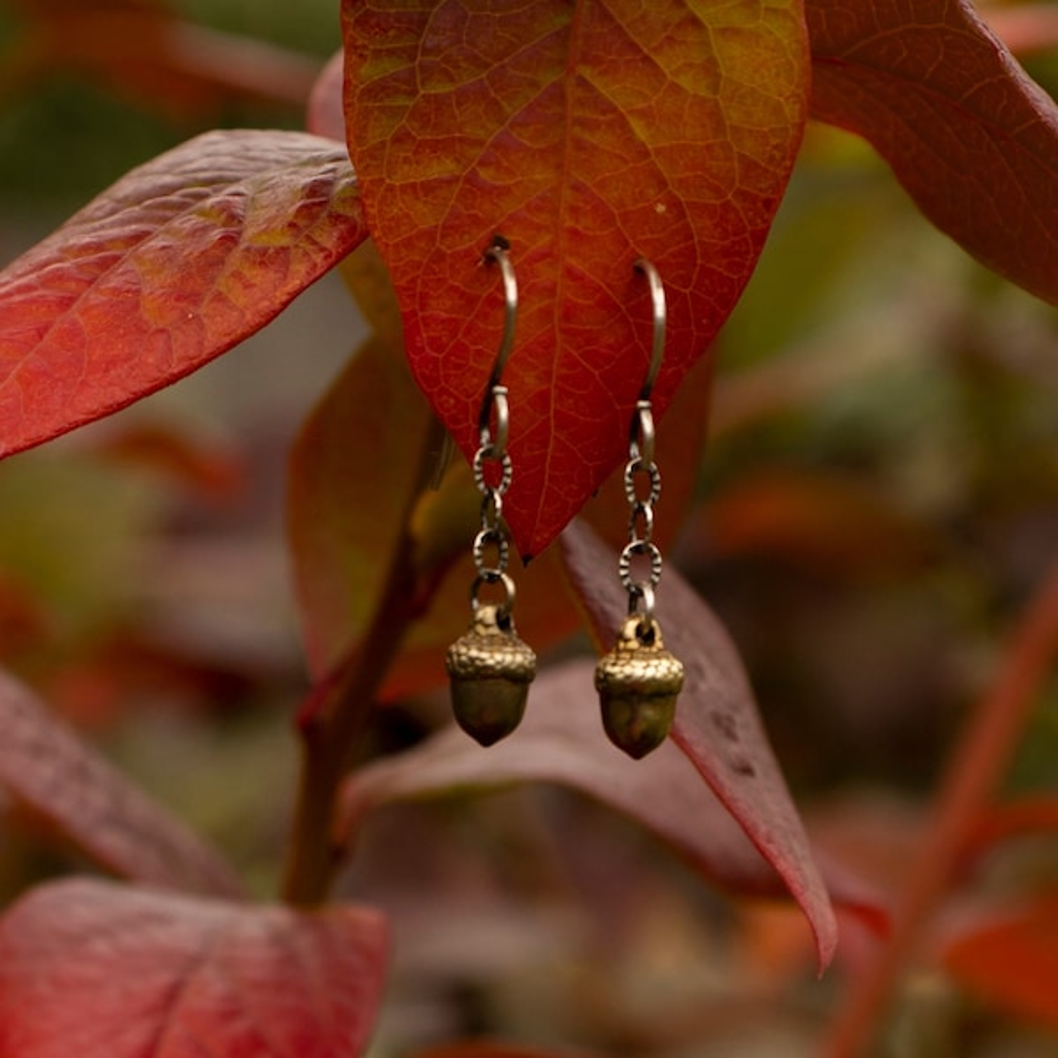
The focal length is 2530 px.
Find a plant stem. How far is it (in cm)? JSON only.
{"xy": [350, 711], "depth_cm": 23.0}
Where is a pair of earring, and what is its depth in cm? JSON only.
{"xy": [492, 625], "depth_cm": 18.9}
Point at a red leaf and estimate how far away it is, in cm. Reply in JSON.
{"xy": [602, 778], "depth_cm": 25.0}
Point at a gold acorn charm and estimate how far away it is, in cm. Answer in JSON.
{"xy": [489, 676], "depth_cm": 18.6}
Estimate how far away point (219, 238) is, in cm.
18.7
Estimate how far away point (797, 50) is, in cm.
18.0
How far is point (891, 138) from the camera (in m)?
0.207
